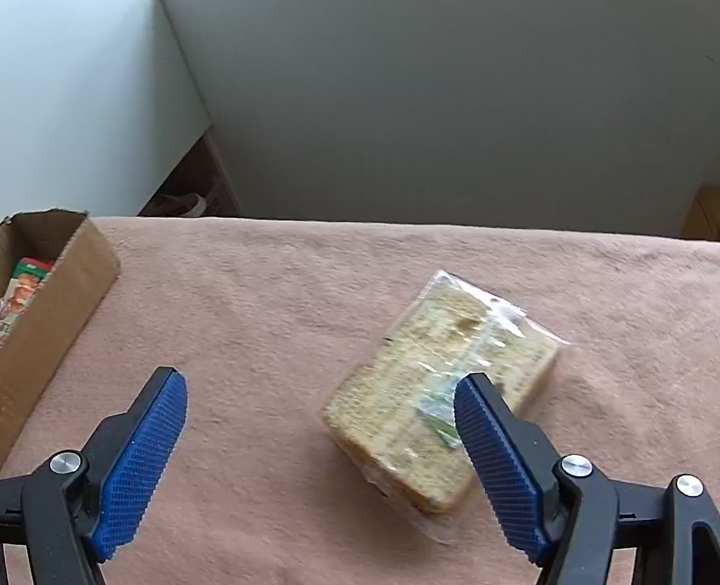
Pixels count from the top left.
Is the spot at x=21, y=394 or the spot at x=524, y=115 the nearer one?
The spot at x=21, y=394.

How far into the scene is the spot at x=350, y=227, counting from the camera? No need to be exact. Write numbers in words.
Thirty-three centimetres.

Tell me if the spot at x=446, y=121 is beyond 40 centimetres from the camera. (yes/no)
Yes.

what depth is the spot at x=247, y=575 at
No need to be exact. Write numbers in words.
Eighteen centimetres.

